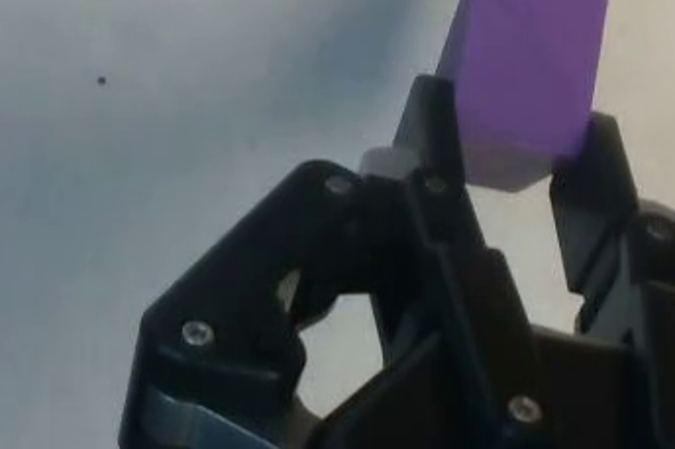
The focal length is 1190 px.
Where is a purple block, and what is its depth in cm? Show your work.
Position in the image: (520, 51)
Edge pixels: (444, 49), (593, 83)
Apparent size = sqrt((593 - 444)^2 + (83 - 49)^2) = 153 px
Real size: about 3.0 cm
Distance from the camera = focal length * real size / apparent size = 1190 * 3.0 / 153 = 23.3 cm
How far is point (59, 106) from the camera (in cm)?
30.8
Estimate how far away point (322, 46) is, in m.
0.30
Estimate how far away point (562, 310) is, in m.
0.36
